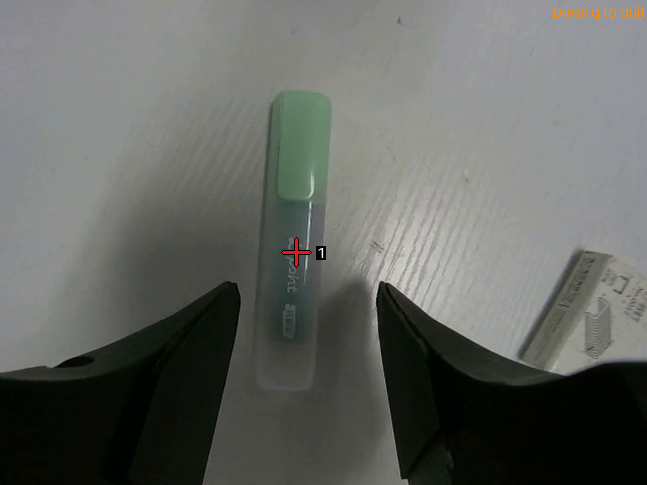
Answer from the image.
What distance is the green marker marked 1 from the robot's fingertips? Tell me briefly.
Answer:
Something like 1.6 centimetres.
